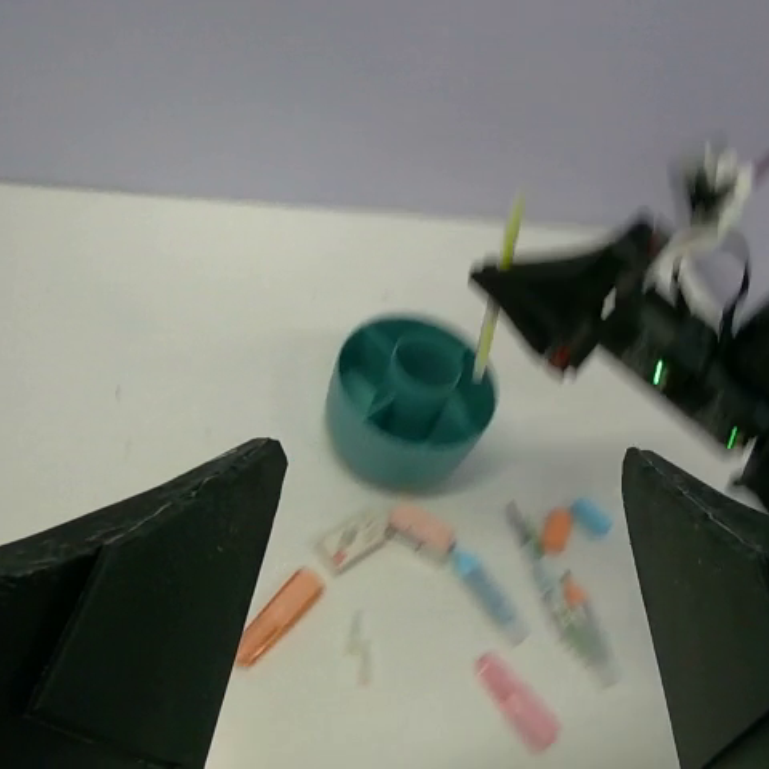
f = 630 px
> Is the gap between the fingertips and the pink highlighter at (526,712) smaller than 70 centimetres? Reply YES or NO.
YES.
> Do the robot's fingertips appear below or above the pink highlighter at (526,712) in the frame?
Above.
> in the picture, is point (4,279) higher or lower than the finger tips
Higher.
